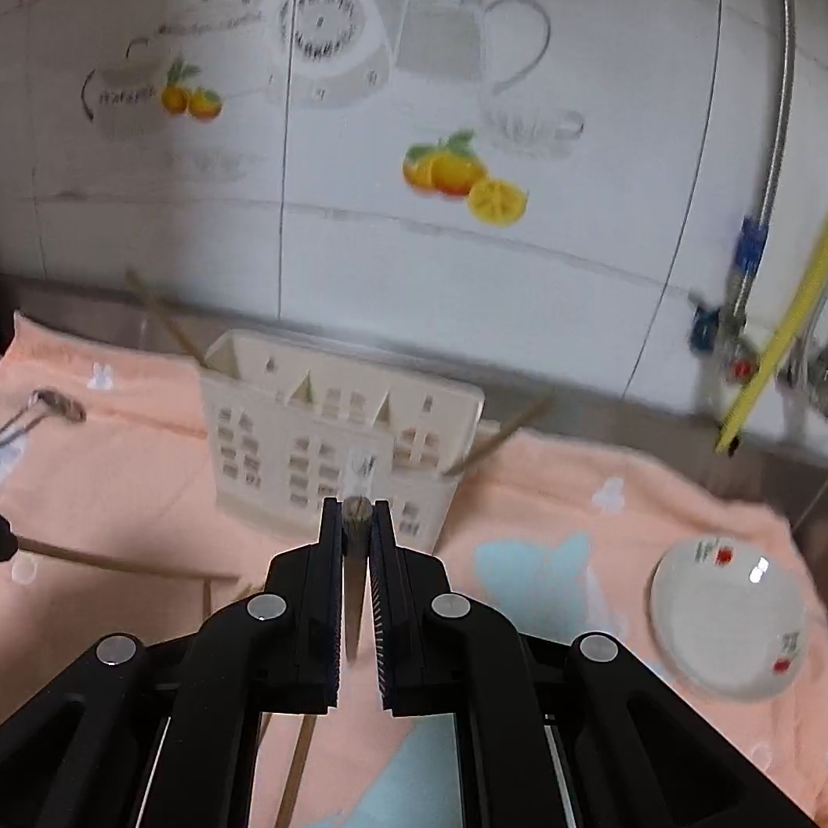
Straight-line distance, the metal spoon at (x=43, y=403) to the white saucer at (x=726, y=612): 29.1 inches.
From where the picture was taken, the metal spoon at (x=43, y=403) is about 18.6 inches away.
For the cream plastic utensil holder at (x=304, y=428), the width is 7.3 inches.
